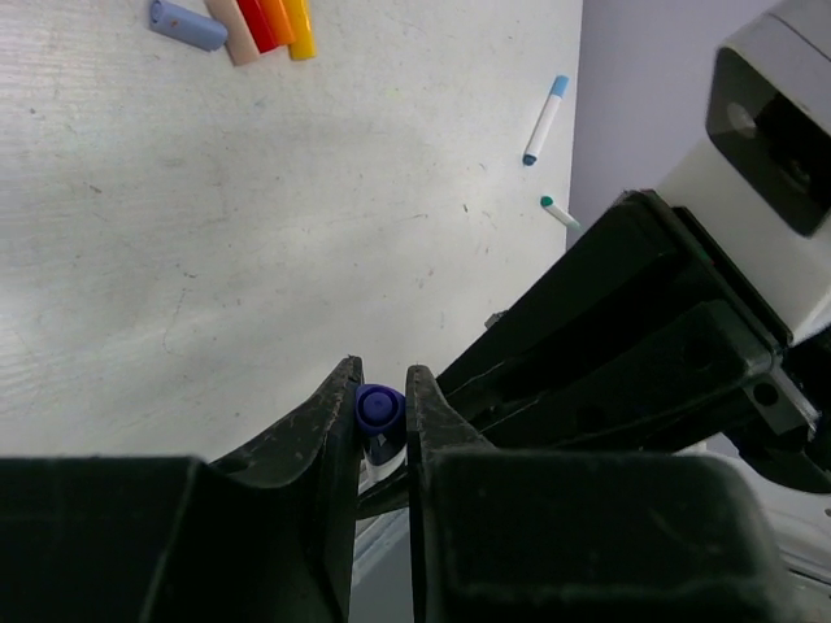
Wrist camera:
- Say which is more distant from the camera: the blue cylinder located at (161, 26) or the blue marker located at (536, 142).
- The more distant is the blue marker.
